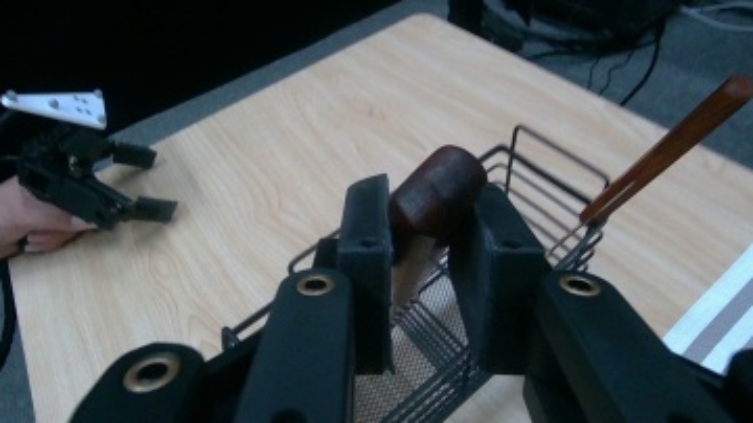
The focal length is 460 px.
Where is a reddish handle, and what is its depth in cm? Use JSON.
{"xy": [670, 149], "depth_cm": 19.5}
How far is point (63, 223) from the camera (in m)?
0.420
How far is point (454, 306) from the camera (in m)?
0.357
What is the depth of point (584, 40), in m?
1.593
